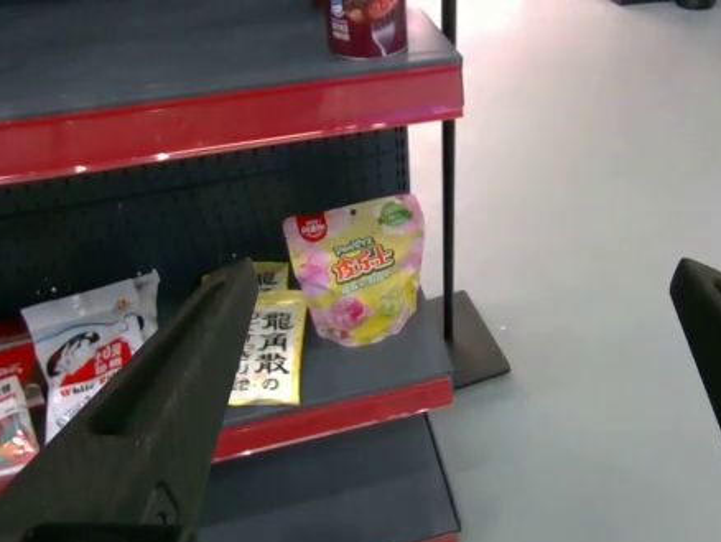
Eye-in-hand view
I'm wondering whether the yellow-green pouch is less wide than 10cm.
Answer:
No
